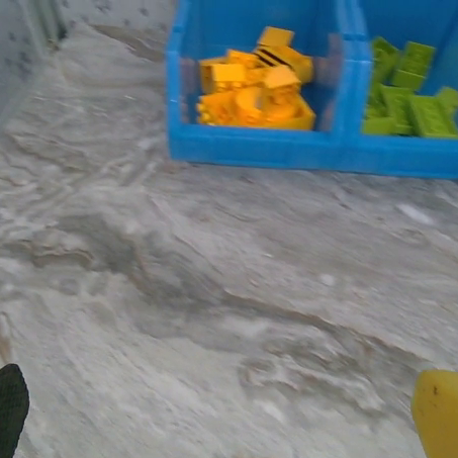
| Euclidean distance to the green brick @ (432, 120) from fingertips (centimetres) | 37.6 |
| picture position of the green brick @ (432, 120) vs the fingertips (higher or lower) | higher |
